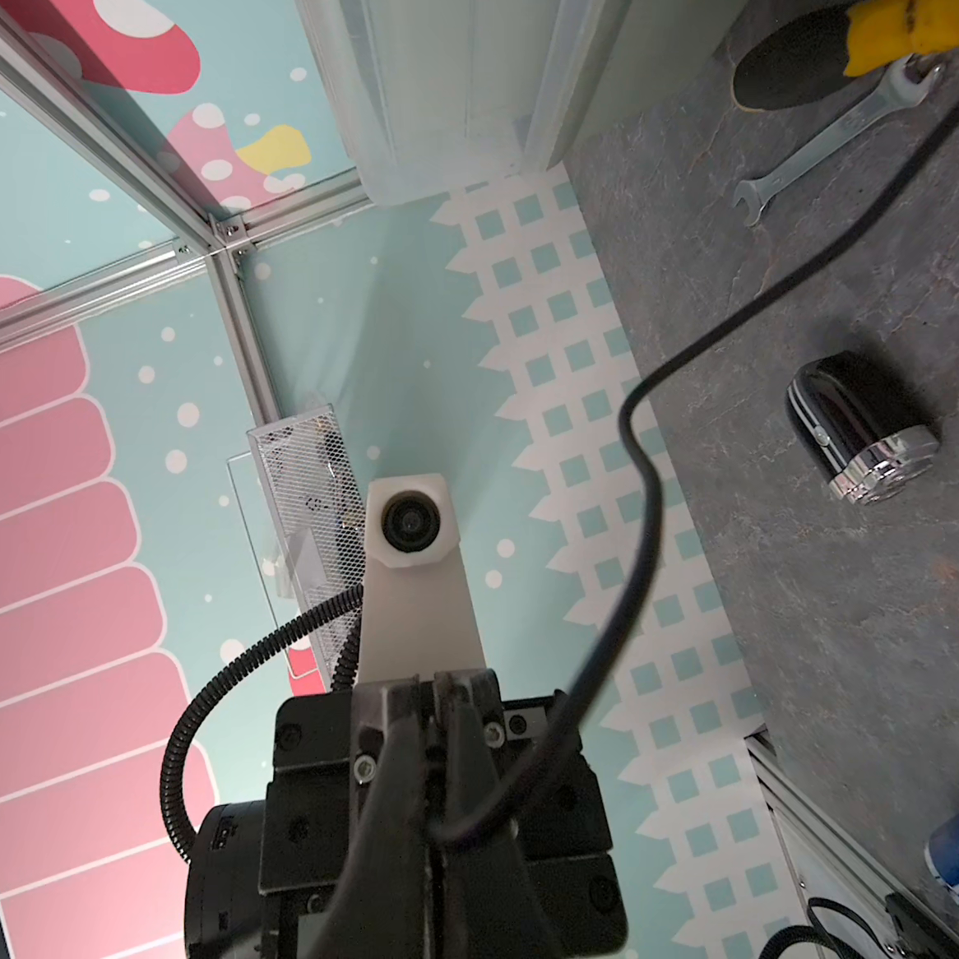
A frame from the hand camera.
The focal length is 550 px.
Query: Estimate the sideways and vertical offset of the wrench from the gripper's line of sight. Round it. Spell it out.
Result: Right nineteen centimetres and up eleven centimetres.
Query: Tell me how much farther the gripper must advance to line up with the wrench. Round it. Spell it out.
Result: Twenty centimetres.
